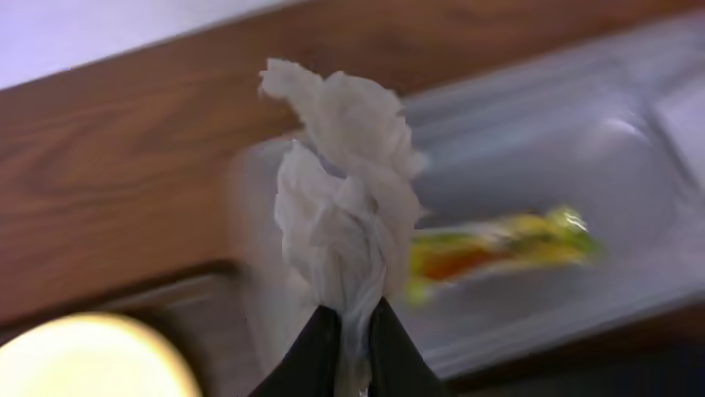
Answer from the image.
how far is the motion-blurred wrapper at (x=496, y=248) off the gripper centerline, left or right? Measure in cm. -> 10.2 cm right.
Please estimate how far the tub at (x=628, y=132) lies ahead of the gripper tips along its pointing axis. Measure in cm. -> About 21.6 cm.
What direction, left or right, puts the gripper in line with the tub at (x=628, y=132)? -> Right.
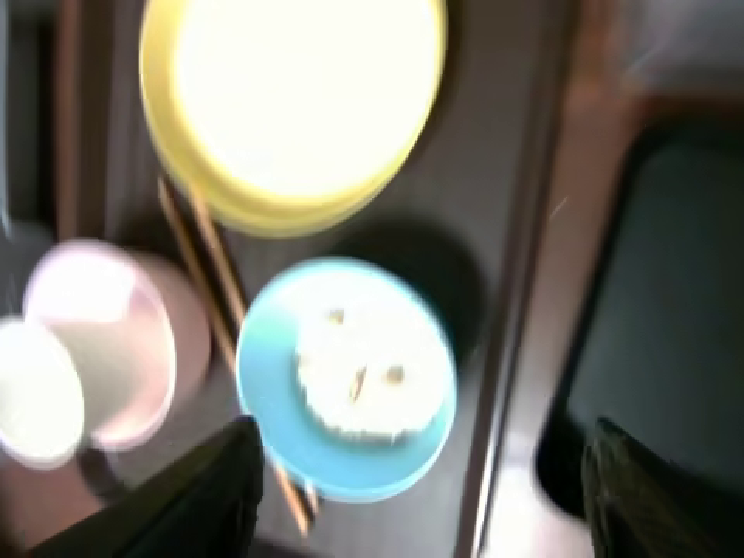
how far is the pale pink bowl at (x=140, y=332) off the gripper centerline, left or right? Measure in cm. -> 16.1 cm left.
Please estimate how far the pale pink bowl at (x=140, y=332) lies ahead of the gripper tips along its pointing axis. Measure in cm. -> About 17.7 cm.
What direction, left or right, puts the gripper in line with the small white cup at (x=25, y=386)? -> Left.
